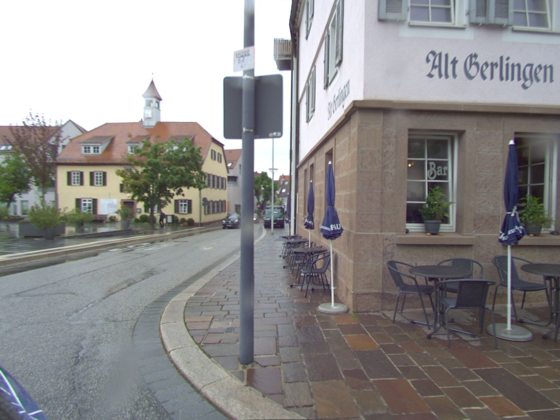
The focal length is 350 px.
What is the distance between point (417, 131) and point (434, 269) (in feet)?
6.23

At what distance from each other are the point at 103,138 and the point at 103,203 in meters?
9.19

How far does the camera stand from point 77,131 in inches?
2366

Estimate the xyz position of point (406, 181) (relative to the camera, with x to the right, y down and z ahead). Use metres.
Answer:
(1.76, -0.39, 4.83)

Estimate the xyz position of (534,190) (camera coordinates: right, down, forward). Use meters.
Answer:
(4.16, -0.30, 5.65)

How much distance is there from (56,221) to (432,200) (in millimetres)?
18075

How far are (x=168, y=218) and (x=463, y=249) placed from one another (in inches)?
1400

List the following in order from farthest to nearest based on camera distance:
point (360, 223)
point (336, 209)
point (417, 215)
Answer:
point (336, 209) > point (417, 215) > point (360, 223)

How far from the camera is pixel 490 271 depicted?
490 centimetres

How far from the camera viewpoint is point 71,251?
15.3m

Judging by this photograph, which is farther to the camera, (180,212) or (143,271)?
(180,212)

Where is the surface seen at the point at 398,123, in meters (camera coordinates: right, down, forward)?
(1.65, -1.18, 4.83)

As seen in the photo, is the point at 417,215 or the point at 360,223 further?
the point at 417,215

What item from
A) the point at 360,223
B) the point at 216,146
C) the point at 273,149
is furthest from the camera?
the point at 216,146

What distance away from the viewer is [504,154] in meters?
4.93

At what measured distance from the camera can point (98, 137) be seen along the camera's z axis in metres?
44.1

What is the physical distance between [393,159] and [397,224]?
883 mm

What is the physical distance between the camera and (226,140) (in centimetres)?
334

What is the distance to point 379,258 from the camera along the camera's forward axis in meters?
4.81

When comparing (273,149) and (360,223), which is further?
(273,149)

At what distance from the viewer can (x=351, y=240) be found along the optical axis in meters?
4.98

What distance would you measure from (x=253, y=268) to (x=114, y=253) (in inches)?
377

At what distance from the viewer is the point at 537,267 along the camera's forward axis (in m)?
4.90
